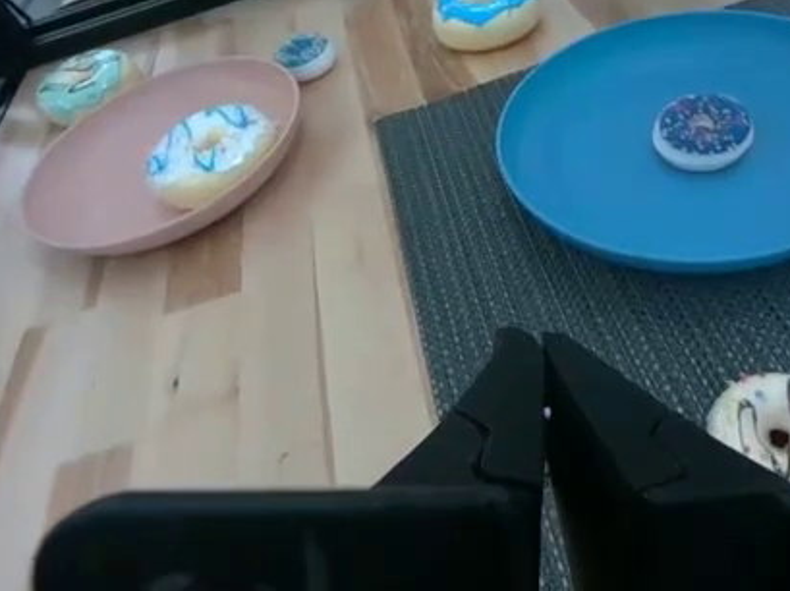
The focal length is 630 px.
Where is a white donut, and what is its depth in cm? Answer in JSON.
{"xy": [209, 149], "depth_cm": 37.3}
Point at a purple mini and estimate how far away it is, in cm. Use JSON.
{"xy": [704, 128], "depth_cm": 32.3}
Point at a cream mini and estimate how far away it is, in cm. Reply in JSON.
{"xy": [787, 427], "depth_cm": 21.9}
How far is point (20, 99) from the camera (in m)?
0.564
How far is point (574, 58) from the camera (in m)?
0.371
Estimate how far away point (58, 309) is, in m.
0.360
